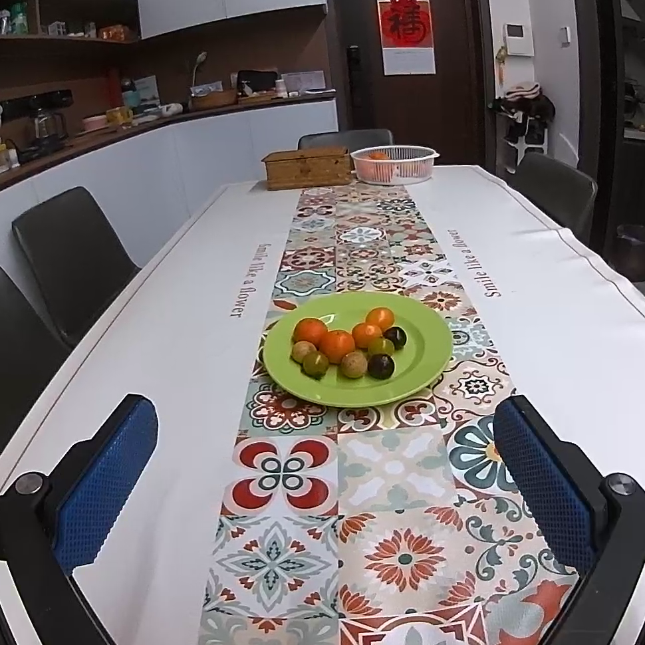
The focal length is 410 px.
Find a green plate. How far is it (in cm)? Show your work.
Location: (420, 362)
Edge pixels: (263, 349), (451, 349)
Apparent size = 451 − 263 = 188 px
Real size ≈ 21.8 cm
Depth = focal length × real size / apparent size = 410 × 21.8 / 188 = 47.5 cm
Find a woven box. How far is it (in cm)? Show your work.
Location: (313, 167)
Edge pixels: (267, 171), (351, 164)
Apparent size = √((351 − 267)² + (171 − 164)²) = 84 px
Real size ≈ 25.4 cm
Depth = focal length × real size / apparent size = 410 × 25.4 / 84 = 124.0 cm
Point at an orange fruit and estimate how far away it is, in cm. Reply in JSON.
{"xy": [338, 341], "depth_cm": 45.3}
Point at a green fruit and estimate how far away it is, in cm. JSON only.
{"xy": [380, 365], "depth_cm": 42.6}
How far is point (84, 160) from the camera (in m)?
1.25
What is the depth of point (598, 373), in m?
0.39
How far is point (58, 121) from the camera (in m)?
1.43
